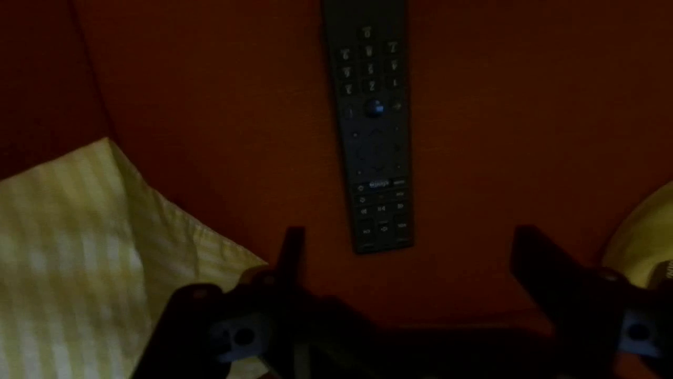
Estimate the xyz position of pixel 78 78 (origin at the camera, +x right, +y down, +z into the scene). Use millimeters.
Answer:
(-161, -71, 239)

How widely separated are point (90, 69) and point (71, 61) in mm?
15

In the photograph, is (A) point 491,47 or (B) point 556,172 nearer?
(A) point 491,47

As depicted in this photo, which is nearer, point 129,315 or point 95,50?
point 129,315

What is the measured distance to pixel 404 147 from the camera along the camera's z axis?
0.850 feet

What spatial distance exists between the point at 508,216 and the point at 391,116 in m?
0.130

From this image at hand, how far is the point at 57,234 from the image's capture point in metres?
0.142

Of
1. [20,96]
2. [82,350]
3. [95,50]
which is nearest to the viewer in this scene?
[82,350]

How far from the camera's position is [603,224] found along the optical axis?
1.014ft

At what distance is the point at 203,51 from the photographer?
0.801 ft

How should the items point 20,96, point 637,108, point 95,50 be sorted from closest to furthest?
point 20,96
point 95,50
point 637,108

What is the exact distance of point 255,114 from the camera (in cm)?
26.1

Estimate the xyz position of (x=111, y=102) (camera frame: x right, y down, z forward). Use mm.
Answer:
(-151, -60, 256)

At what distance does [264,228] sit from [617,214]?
0.279 metres

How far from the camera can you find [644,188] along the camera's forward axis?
0.298 m

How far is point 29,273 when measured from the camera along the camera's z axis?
131mm

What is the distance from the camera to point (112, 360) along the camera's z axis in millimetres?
142

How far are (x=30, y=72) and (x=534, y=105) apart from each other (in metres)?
0.303

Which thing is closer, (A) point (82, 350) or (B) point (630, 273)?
(A) point (82, 350)

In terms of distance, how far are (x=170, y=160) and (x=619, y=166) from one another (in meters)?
0.329

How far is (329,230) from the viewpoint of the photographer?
29.9cm

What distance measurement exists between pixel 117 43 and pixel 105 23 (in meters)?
0.012

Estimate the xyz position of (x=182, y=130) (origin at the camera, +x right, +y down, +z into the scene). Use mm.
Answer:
(-107, -43, 264)
